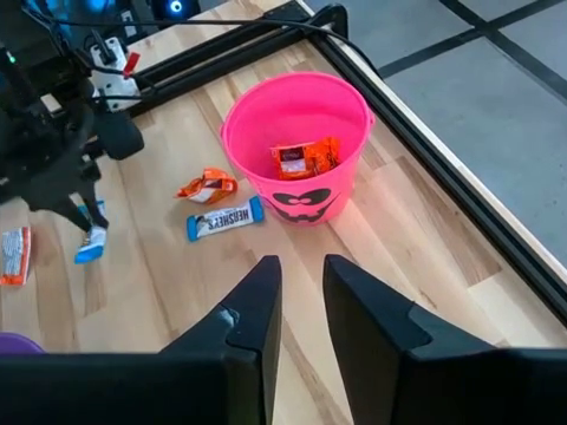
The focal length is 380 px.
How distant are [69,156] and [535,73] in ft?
5.998

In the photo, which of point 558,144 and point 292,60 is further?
point 558,144

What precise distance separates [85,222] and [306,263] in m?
0.256

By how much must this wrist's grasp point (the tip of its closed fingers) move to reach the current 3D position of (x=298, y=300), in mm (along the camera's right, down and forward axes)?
(7, 75, 300)

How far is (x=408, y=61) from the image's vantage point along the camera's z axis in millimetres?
1723

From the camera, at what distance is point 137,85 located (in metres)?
0.597

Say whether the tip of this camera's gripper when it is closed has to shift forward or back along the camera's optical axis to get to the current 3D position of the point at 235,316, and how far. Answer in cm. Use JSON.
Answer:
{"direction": "back", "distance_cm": 4.0}

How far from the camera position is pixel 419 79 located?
1.658 m

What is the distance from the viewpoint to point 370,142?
1.637 ft

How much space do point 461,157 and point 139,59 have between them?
3.909ft

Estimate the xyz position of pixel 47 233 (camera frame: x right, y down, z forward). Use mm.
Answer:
(-315, 28, 504)

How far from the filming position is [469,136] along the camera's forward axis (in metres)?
1.475

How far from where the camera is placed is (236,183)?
0.490 metres

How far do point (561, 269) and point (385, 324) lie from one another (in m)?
0.401

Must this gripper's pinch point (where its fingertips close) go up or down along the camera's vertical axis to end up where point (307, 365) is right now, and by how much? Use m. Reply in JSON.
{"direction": "down", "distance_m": 0.131}

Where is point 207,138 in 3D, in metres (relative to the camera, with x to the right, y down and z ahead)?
(-0.108, -0.105, 0.545)

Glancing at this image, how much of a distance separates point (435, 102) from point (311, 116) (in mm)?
1317

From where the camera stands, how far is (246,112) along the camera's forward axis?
420 mm

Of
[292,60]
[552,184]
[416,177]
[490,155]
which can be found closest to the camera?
[416,177]

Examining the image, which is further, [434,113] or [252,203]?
[434,113]

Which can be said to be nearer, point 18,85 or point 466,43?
point 18,85

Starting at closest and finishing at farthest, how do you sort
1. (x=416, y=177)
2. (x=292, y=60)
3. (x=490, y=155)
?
(x=416, y=177), (x=292, y=60), (x=490, y=155)

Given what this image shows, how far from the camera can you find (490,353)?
0.139ft

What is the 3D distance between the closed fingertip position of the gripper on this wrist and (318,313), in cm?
30.5

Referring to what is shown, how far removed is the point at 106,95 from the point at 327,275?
587mm

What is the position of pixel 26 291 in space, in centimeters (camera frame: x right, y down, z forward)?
(-31.7, 9.7, 46.4)

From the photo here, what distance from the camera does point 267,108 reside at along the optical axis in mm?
437
